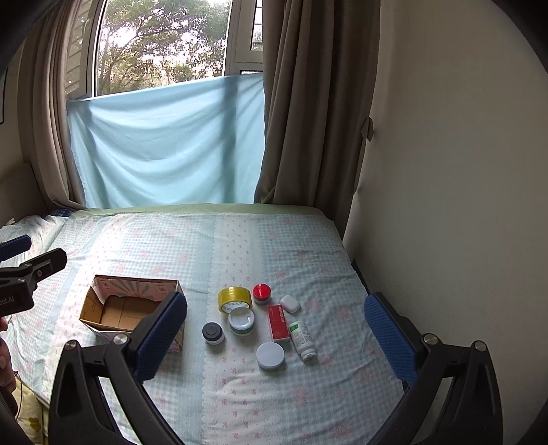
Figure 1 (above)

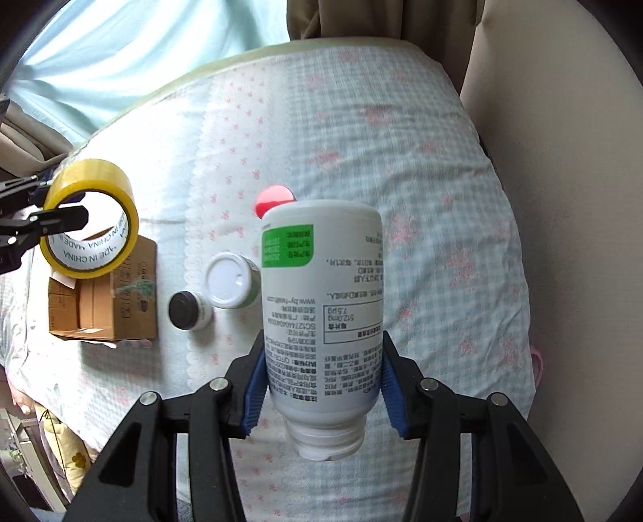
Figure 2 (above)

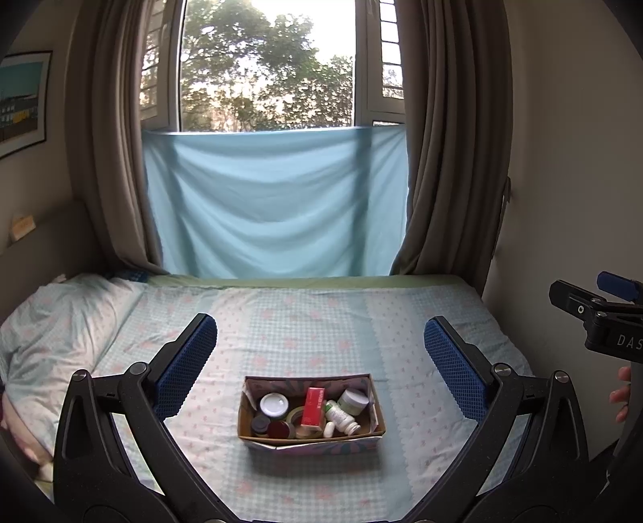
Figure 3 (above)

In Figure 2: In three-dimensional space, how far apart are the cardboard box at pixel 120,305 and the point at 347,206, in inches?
13.9

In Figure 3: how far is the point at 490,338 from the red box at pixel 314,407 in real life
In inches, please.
26.3

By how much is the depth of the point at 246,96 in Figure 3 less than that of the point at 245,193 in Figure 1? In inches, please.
11.6

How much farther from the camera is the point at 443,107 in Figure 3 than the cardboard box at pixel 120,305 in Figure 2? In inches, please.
18.4

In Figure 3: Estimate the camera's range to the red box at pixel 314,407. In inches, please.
19.1

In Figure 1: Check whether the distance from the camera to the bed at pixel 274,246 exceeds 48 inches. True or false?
false

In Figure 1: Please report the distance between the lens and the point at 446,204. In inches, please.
18.4

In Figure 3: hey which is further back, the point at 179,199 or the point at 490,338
point at 179,199

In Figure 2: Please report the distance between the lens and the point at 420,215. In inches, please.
12.1

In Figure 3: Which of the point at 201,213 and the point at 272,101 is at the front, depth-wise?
point at 272,101

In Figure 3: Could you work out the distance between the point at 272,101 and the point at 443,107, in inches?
28.3

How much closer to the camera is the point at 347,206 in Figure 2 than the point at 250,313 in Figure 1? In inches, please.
18.0

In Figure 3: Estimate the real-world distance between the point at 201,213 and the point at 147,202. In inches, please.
11.6

